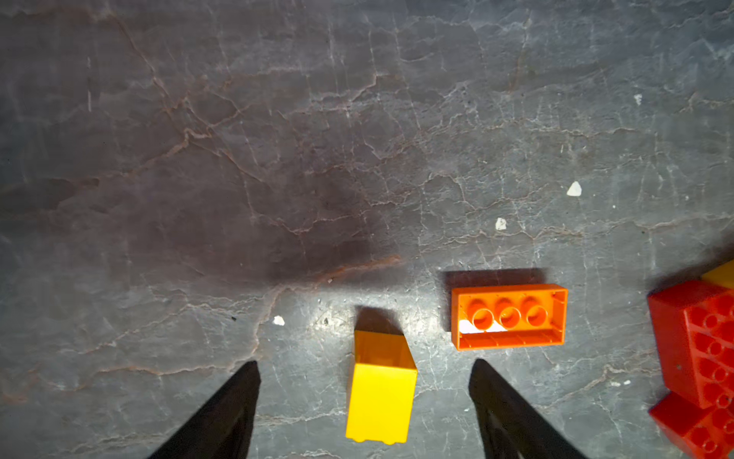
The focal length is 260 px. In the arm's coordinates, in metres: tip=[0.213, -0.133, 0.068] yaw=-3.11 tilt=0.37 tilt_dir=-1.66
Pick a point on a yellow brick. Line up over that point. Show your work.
Yellow brick: pixel (381, 401)
Spot straight below the gripper: (356, 306)
Gap right in the picture ≈ 0.011 m
Gap up in the picture ≈ -0.034 m
Picture right, in the arm's axes = (cos(yaw), sin(yaw)) = (cos(-3.11), sin(-3.11)) = (-1.000, -0.032)
Picture up, in the arm's axes = (-sin(yaw), cos(yaw)) = (0.032, -1.000)
Move = gap right × picture right + gap up × picture up = 0.011 × (-1.000, -0.032) + (-0.034) × (0.032, -1.000) = (-0.012, 0.034) m
Target = tip + move = (0.213, -0.133) + (-0.012, 0.034) = (0.201, -0.099) m
Length of the move = √((-0.012)² + 0.034²) = 0.036 m
Already lined up (within 0.02 m)? 0.036 ≥ 0.02, so no
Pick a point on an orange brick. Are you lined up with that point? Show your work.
Orange brick: pixel (510, 316)
Spot straight below the gripper: (356, 306)
Gap right in the picture ≈ 0.090 m
Gap up in the picture ≈ -0.004 m
Picture right, in the arm's axes = (cos(yaw), sin(yaw)) = (cos(-3.11), sin(-3.11)) = (-1.000, -0.032)
Picture up, in the arm's axes = (-sin(yaw), cos(yaw)) = (0.032, -1.000)
Move = gap right × picture right + gap up × picture up = 0.090 × (-1.000, -0.032) + (-0.004) × (0.032, -1.000) = (-0.090, 0.001) m
Target = tip + move = (0.213, -0.133) + (-0.090, 0.001) = (0.123, -0.132) m
Length of the move = √((-0.090)² + 0.001²) = 0.090 m
Lined up (within 0.02 m)? 0.090 ≥ 0.02, so no
